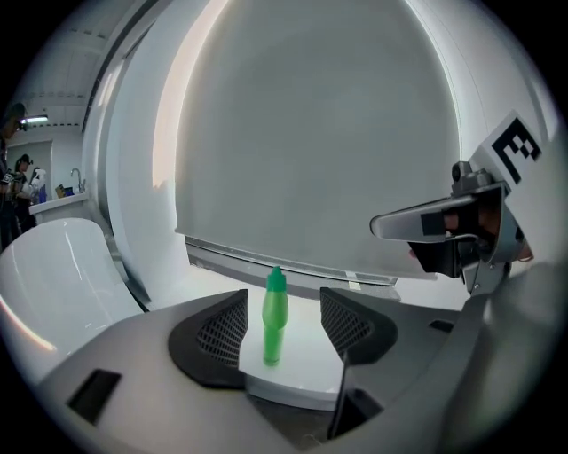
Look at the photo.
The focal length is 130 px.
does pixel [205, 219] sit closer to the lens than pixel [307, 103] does no
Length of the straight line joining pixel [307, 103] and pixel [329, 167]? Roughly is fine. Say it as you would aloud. six inches
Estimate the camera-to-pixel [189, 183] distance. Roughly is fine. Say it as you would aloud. thirteen inches
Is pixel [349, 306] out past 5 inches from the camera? no
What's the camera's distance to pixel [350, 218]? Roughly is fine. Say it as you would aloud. ten inches
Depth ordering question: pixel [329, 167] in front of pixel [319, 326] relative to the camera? yes
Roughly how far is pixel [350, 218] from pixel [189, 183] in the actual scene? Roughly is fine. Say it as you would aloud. seventeen inches
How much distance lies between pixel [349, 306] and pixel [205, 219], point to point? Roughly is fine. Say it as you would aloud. fifteen inches
